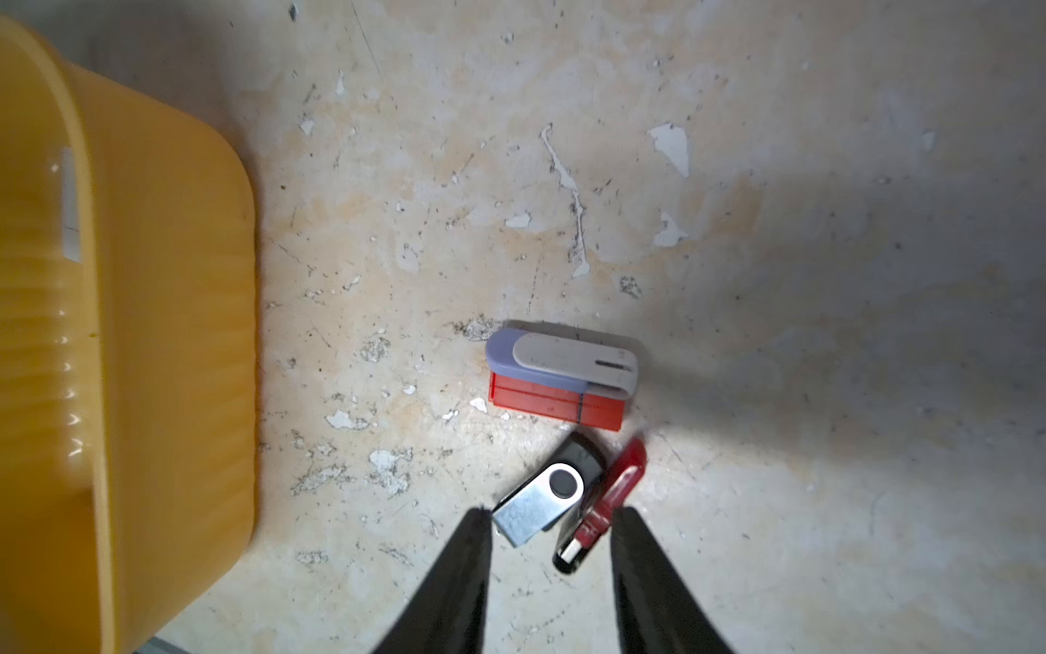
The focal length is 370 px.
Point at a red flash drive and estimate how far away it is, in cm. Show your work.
Location: (626, 471)
Edges: (560, 570), (644, 447)
Size in the image = √((644 − 560)² + (570 − 447)²) = 149 px
Actual size ≈ 5.5 cm
Depth = focal length × actual size ÷ size in the image = 370 × 5.5 ÷ 149 = 13.7 cm
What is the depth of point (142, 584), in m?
0.141
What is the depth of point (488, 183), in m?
0.152
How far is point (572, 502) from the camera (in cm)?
14.5
